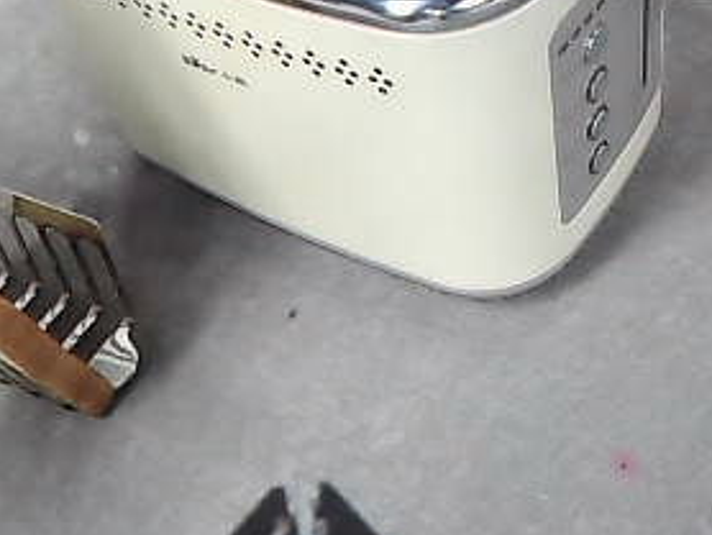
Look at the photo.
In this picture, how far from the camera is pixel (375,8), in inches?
14.4
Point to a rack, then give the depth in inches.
(65,282), 21.4 inches
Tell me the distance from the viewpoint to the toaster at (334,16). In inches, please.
14.8
